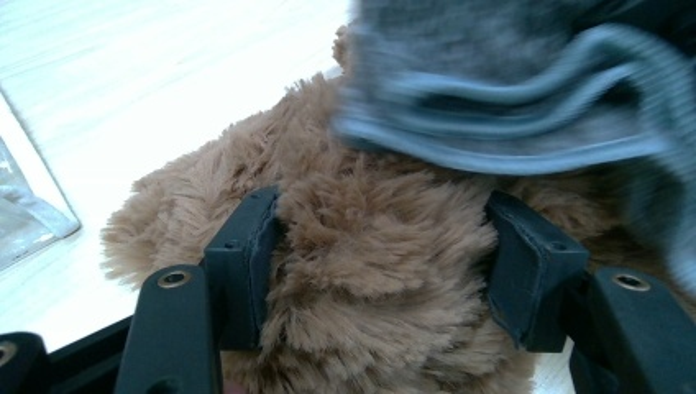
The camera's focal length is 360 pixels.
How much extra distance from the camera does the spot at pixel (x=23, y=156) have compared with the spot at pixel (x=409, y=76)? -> Close to 0.102 m.
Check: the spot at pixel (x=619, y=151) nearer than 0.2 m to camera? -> Yes.
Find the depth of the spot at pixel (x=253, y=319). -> Approximately 0.076 m.
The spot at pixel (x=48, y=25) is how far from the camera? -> Somewhere near 0.272 m.
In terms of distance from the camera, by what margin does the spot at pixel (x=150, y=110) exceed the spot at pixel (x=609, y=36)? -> Depth difference is 0.146 m.
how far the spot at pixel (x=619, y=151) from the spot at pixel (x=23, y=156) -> Roughly 0.279 m.
